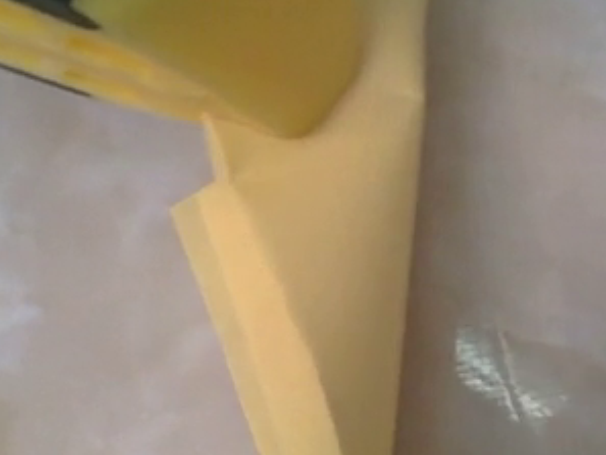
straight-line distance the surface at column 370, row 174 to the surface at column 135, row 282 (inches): 2.3
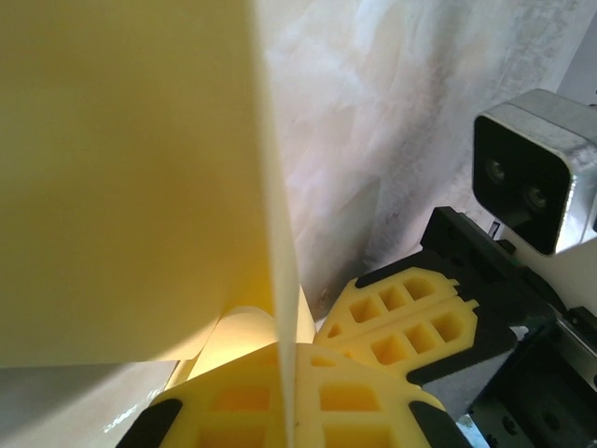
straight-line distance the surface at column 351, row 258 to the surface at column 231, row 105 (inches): 4.3
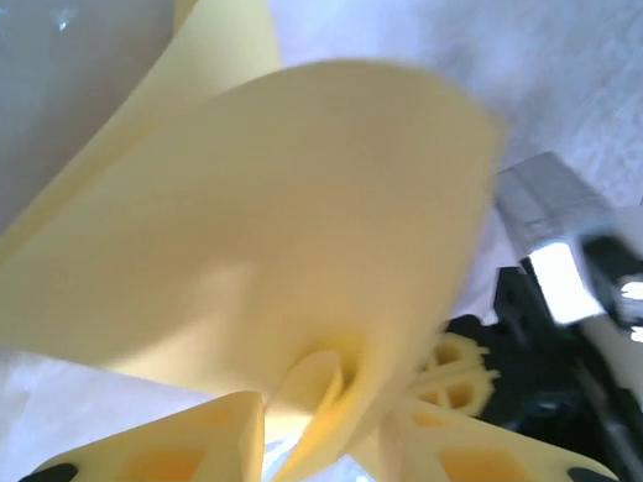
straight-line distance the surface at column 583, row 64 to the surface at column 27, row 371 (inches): 11.3
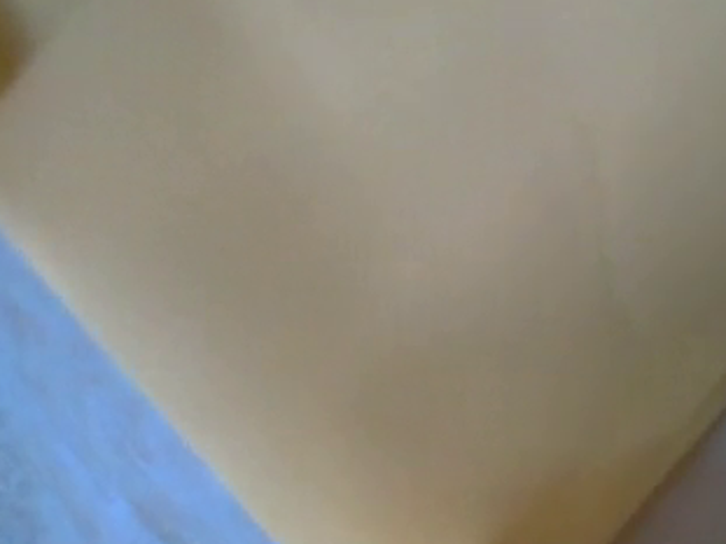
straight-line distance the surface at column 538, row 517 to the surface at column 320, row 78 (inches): 2.0
